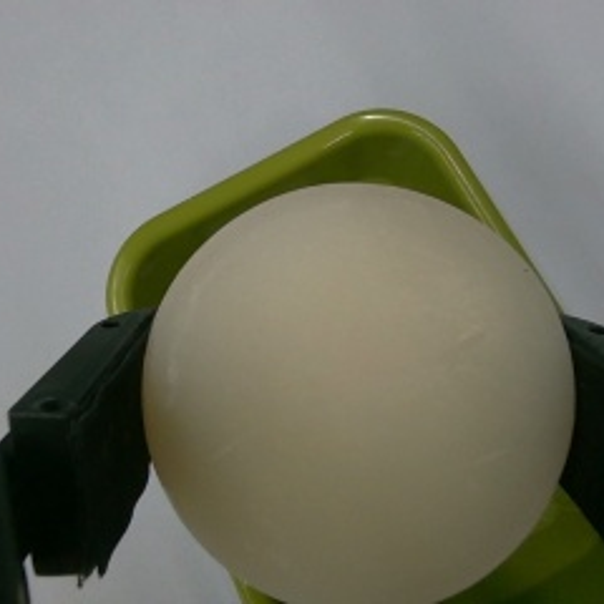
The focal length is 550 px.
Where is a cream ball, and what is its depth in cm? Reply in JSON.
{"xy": [361, 371], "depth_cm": 7.1}
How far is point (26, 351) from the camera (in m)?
0.164
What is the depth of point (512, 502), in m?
0.076
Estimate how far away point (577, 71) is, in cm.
16.9
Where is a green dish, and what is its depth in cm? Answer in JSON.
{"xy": [383, 147], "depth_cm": 13.4}
